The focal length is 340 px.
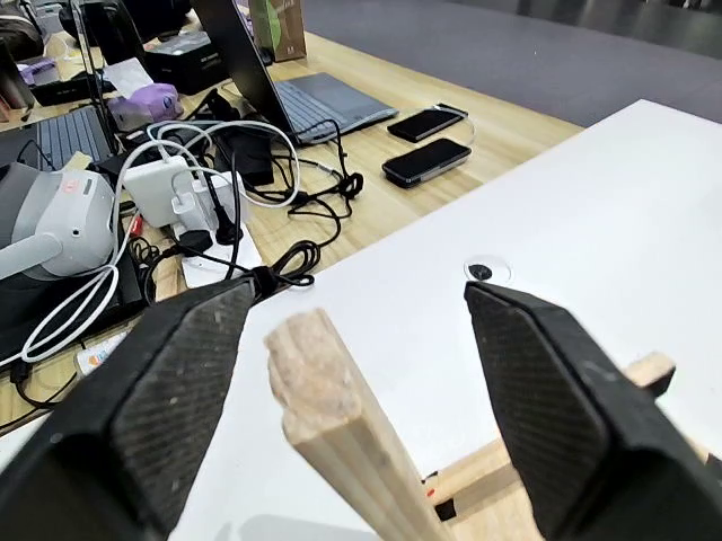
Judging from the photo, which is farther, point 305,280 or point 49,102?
point 49,102

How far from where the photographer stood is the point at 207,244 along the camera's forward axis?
0.432m

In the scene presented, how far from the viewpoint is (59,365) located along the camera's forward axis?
35.5cm

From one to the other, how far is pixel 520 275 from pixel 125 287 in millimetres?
473

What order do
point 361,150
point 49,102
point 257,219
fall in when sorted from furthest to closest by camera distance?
point 49,102, point 361,150, point 257,219

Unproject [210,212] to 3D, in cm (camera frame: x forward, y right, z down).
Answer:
(43.0, -18.6, -8.3)

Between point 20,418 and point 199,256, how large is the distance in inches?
8.93

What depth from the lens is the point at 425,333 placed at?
36.9cm

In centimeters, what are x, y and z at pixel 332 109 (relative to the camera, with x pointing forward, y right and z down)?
(79.1, -6.1, -39.0)

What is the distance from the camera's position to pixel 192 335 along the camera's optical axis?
0.227ft

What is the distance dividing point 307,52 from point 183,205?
978 mm

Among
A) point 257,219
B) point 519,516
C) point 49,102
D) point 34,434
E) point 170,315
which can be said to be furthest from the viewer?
point 49,102

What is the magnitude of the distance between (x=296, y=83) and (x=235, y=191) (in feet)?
2.099

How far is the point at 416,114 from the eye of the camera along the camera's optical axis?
2.498 ft

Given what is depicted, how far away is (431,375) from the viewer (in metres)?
0.334

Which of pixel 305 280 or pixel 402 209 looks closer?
pixel 305 280

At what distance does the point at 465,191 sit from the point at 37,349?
595 mm

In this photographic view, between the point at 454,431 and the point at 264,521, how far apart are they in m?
0.166

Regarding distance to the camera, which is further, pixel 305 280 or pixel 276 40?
pixel 276 40

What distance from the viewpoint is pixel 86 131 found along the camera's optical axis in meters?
0.751

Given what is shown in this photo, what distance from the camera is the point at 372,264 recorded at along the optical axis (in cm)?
44.6

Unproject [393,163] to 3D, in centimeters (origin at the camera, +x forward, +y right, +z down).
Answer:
(60.5, 6.1, -20.4)

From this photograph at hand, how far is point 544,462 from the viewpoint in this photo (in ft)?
0.206
